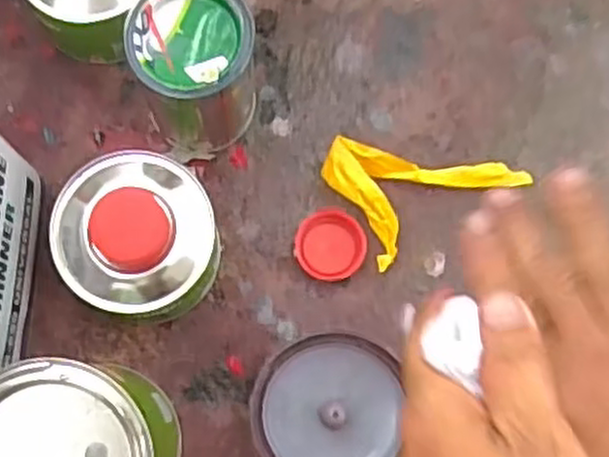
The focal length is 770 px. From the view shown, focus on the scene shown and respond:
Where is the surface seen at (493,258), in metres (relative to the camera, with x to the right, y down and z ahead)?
(0.080, 0.014, 0.344)

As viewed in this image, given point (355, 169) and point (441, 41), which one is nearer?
point (355, 169)

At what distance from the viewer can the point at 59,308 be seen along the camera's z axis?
51.5 centimetres

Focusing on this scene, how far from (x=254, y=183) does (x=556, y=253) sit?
25.1 cm

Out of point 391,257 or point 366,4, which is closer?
point 391,257

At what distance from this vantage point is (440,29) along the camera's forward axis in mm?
582

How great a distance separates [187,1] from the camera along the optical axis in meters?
0.47

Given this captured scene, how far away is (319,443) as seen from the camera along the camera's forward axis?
0.49m

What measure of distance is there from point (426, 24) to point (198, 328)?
0.890 feet

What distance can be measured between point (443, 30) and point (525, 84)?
69 millimetres

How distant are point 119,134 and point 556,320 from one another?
0.34m

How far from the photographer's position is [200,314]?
52.1 centimetres

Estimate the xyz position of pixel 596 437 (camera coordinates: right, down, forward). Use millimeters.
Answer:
(105, 76, 287)

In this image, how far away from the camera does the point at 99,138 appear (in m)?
0.55

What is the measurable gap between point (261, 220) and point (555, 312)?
0.25m

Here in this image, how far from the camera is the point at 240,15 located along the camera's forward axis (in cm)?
46.6

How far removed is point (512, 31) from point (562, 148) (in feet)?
0.30

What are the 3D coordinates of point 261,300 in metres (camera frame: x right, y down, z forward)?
(-0.030, 0.050, 0.525)

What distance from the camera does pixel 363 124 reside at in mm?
560

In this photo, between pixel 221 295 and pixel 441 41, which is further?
pixel 441 41

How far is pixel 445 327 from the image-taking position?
0.31 metres
